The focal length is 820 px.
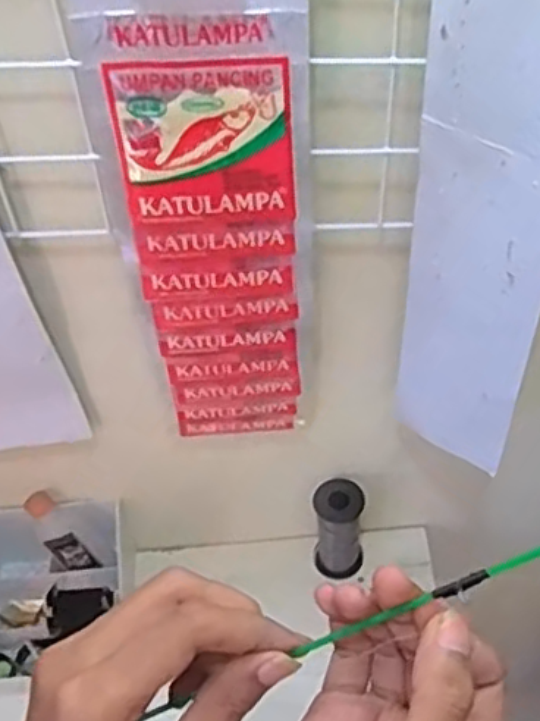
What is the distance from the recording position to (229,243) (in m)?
0.530

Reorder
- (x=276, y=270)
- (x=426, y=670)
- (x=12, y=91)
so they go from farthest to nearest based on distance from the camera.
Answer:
(x=276, y=270) > (x=12, y=91) > (x=426, y=670)

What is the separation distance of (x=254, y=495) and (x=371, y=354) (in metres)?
0.195

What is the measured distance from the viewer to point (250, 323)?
591 millimetres

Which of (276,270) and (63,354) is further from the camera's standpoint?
(63,354)

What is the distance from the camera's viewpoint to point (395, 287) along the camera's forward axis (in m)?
0.621

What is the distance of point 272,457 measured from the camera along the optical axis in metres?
0.750

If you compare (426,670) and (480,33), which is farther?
(480,33)

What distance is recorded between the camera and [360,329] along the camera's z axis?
654mm

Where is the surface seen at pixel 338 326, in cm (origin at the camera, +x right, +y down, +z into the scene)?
(5.5, -2.6, 65.0)

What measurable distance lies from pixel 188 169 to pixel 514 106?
188mm

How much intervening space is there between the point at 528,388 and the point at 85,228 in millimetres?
400

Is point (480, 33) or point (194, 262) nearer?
point (480, 33)

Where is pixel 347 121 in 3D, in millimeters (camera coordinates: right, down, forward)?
(49, -148, 514)

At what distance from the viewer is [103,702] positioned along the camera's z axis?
0.271 meters

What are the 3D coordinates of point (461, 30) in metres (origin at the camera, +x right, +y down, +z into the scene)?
(0.102, -0.174, 0.434)

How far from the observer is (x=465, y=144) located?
0.475m

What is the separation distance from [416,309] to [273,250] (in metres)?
0.116

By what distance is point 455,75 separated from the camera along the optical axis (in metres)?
0.453

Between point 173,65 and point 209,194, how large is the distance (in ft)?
0.248

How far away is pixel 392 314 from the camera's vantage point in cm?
64.5

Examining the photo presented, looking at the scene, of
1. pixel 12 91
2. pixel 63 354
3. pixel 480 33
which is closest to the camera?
pixel 480 33

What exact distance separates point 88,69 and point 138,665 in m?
0.319
